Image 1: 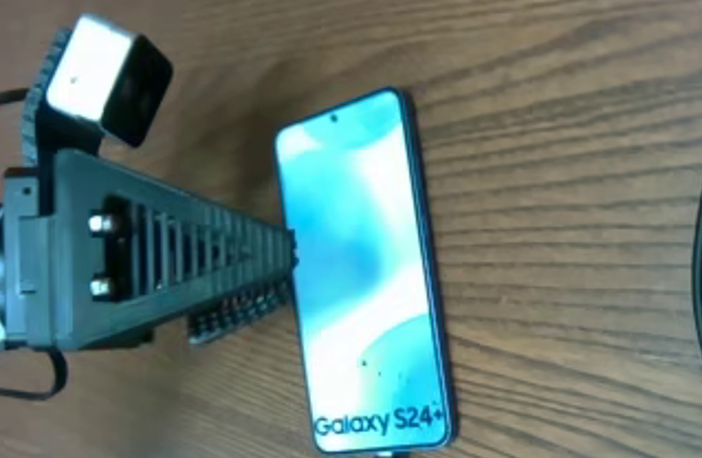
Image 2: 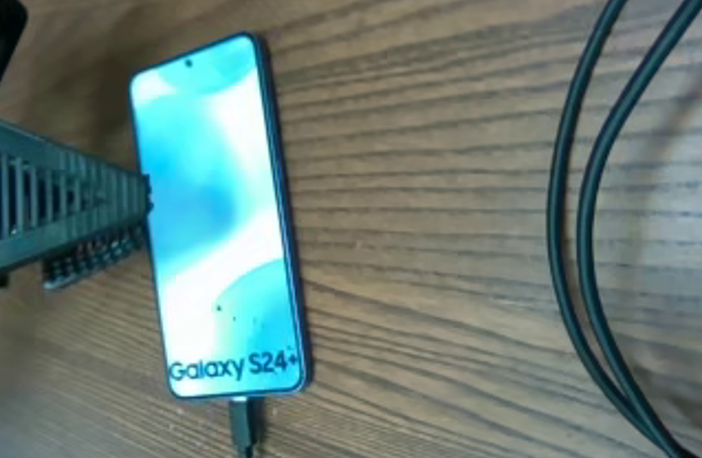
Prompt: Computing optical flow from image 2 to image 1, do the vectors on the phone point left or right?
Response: right

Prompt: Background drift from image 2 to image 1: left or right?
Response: right

